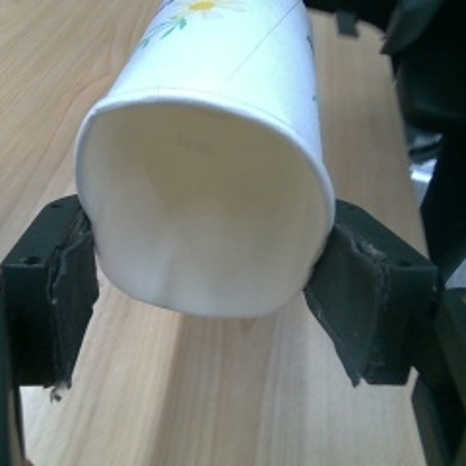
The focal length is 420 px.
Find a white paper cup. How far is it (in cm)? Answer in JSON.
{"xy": [204, 189], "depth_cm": 8.4}
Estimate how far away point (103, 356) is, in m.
0.183
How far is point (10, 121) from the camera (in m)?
0.266
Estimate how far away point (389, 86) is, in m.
0.350
